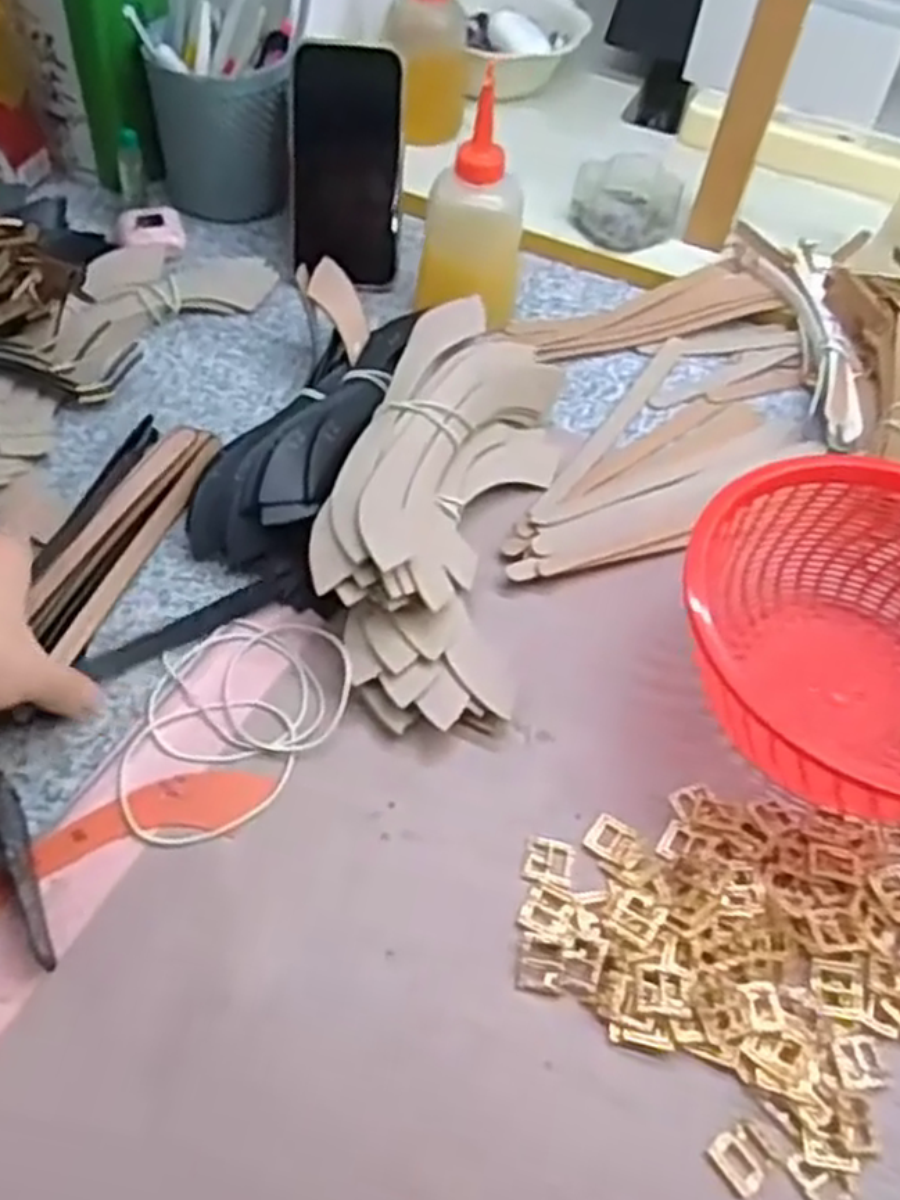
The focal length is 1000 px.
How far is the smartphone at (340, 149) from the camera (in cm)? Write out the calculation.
Edge pixels: (359, 44), (356, 285)
Real size across the view ≈ 15.7 cm
Size in pixels = √((359 - 356)² + (285 - 44)²) = 241 px
Depth = focal length · real size / size in pixels = 1000 · 15.7 / 241 = 65.1 cm
